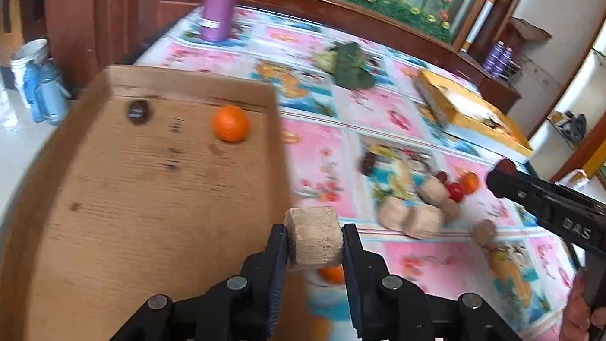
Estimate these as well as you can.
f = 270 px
[request] The red tomato at (x=456, y=191) from the brown cardboard tray at (x=113, y=216), distance? Use centimetres. Number only.
[reply] 34.4
[request] What is the direct line distance between the beige cork-like cylinder at (x=314, y=237) and the small dark fruit at (x=137, y=111)? Use centimetres. Number only.
[reply] 22.1
[request] Who is nearer to the camera, the beige cork-like cylinder or the small dark fruit?
[reply] beige cork-like cylinder
[request] open gripper how much for the beige cork-like cylinder? Use centimetres. Number only.
[reply] 2.1
